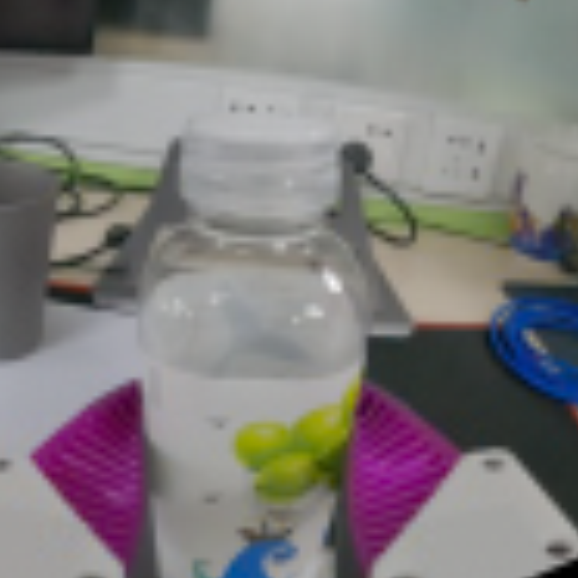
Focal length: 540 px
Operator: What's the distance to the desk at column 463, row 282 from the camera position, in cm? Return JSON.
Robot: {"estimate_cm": 50.4}
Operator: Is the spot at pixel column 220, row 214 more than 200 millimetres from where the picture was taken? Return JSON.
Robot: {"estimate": false}
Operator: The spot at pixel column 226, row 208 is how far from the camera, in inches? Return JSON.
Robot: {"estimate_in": 4.0}
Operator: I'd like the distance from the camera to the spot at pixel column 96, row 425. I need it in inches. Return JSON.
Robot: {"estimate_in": 4.6}
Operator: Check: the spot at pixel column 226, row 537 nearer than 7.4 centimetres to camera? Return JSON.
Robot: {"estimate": false}
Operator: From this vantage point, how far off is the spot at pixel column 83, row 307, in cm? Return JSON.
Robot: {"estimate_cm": 36.0}
